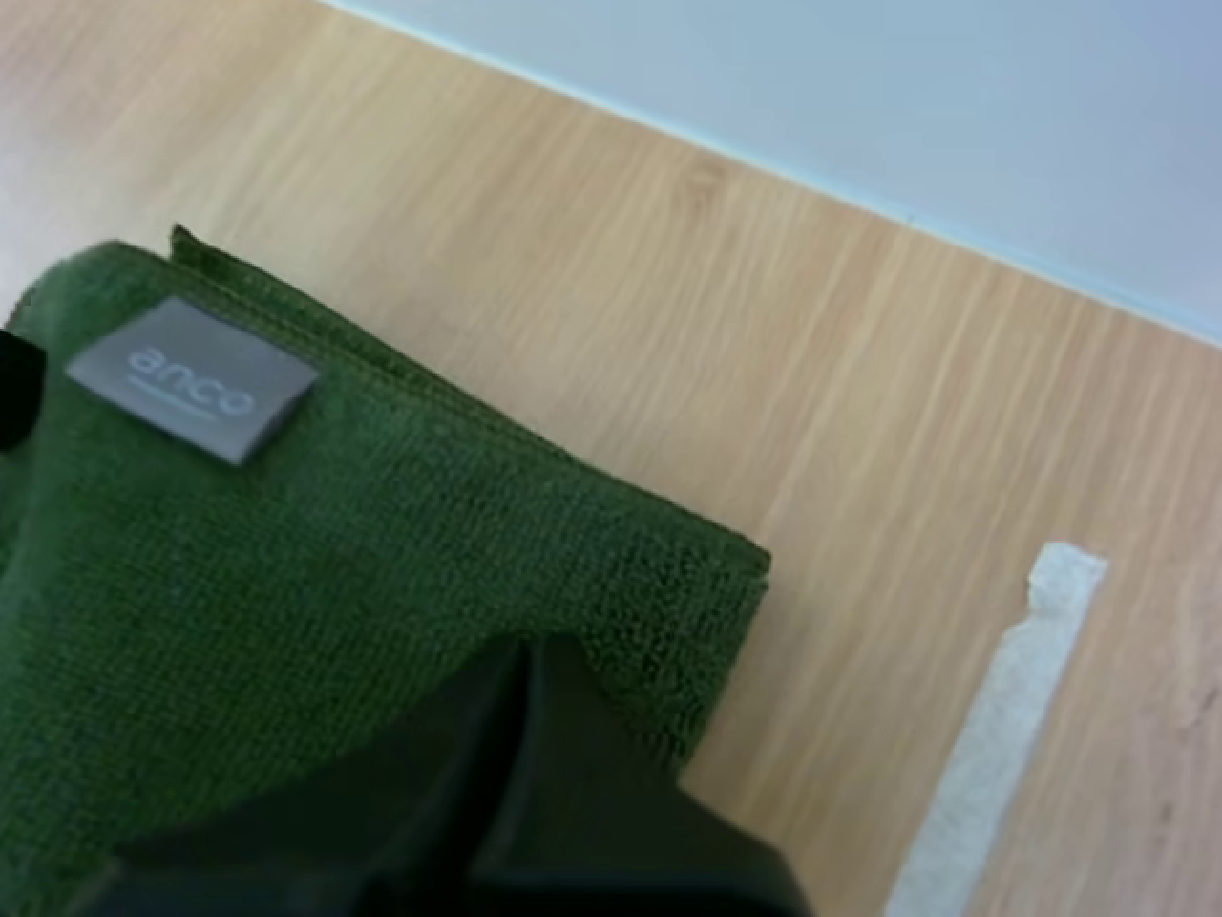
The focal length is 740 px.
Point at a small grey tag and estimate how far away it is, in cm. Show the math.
Pixel: (193, 373)
Opposite edges: (164, 428), (218, 320)
Apparent span = sqrt((218 - 164)^2 + (428 - 320)^2) = 121 px
Real span ≈ 2.3 cm
Distance = focal length * real span / apparent span = 740 * 2.3 / 121 = 14.1 cm
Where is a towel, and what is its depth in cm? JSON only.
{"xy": [218, 625], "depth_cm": 12.8}
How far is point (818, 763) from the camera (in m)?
0.141
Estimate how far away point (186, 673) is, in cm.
12.6
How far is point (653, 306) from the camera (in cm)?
17.8
